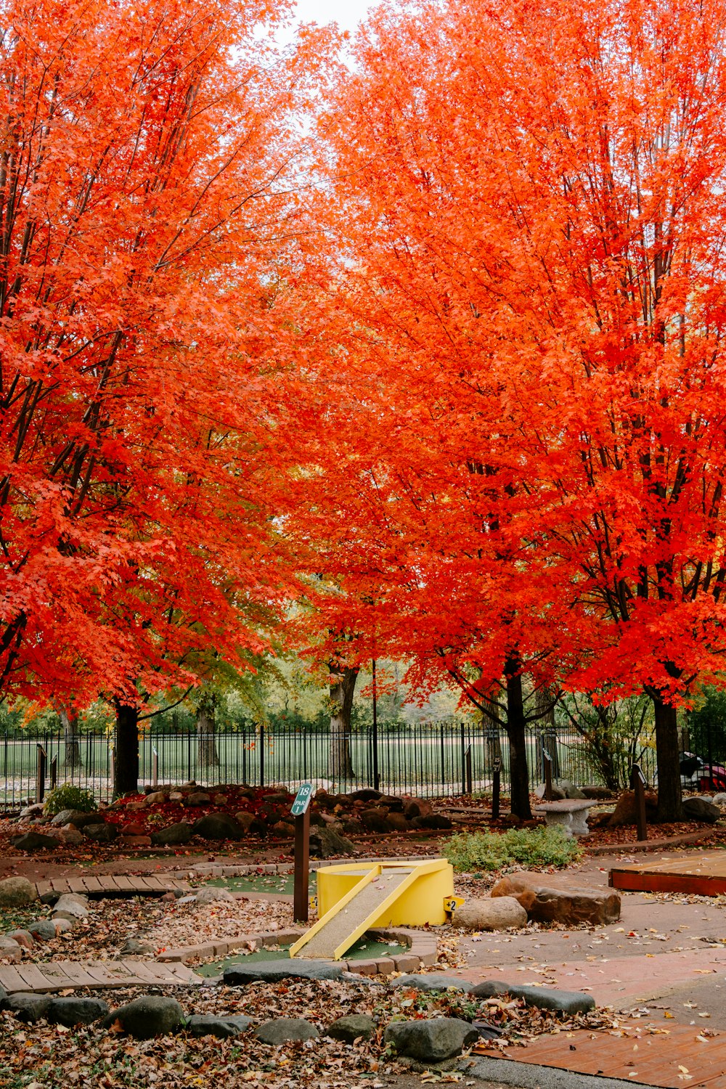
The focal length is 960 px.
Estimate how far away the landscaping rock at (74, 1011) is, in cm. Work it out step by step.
Edges: (47, 1011), (108, 1011)
Physical size: about 33.7 cm
Size in the image = 108 - 47 = 61 px
Depth = focal length * physical size / size in the image = 960 * 33.7 / 61 = 530.4 cm
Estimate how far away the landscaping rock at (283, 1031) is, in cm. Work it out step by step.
Edges: (254, 1035), (315, 1026)
Physical size: about 31.6 cm
Size in the image = sqrt((315 - 254)^2 + (1035 - 1026)^2) = 62 px
Depth = focal length * physical size / size in the image = 960 * 31.6 / 62 = 489.3 cm
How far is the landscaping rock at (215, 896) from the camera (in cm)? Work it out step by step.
Edges: (195, 896), (231, 893)
Physical size: about 36.2 cm
Size in the image = sqrt((231 - 195)^2 + (896 - 893)^2) = 36 px
Depth = focal length * physical size / size in the image = 960 * 36.2 / 36 = 965.3 cm
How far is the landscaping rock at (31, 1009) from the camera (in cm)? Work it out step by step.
Edges: (2, 1001), (49, 1005)
Physical size: about 26.5 cm
Size in the image = sqrt((49 - 2)^2 + (1005 - 1001)^2) = 47 px
Depth = focal length * physical size / size in the image = 960 * 26.5 / 47 = 541.3 cm
